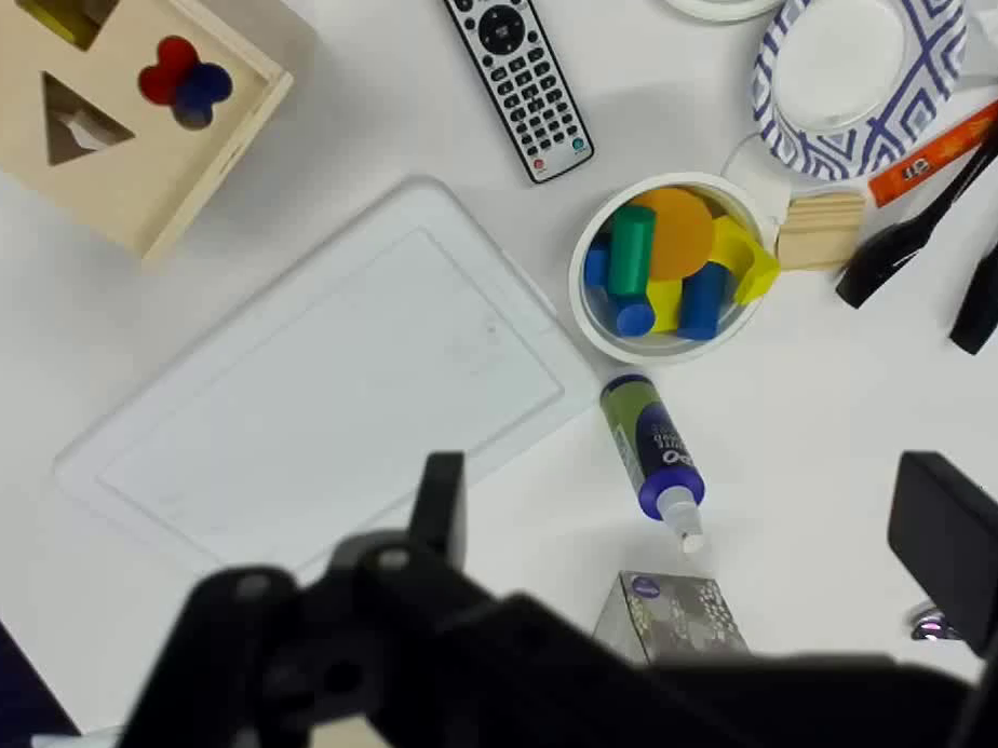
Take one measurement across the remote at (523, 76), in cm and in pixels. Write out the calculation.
Actual size ≈ 5.0 cm
Edge pixels: (489, 93), (557, 61)
Size in the image = √((557 - 489)² + (93 - 61)²) = 75 px
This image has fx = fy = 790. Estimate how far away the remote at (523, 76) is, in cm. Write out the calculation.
Distance = focal length · actual size / size in the image = 790 · 5.0 / 75 = 52.7 cm
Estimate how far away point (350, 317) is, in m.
0.492
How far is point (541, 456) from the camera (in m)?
0.703
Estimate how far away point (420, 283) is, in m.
0.487
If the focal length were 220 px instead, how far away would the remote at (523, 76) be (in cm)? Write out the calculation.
Distance = focal length · actual size / size in the image = 220 · 5.0 / 75 = 14.7 cm
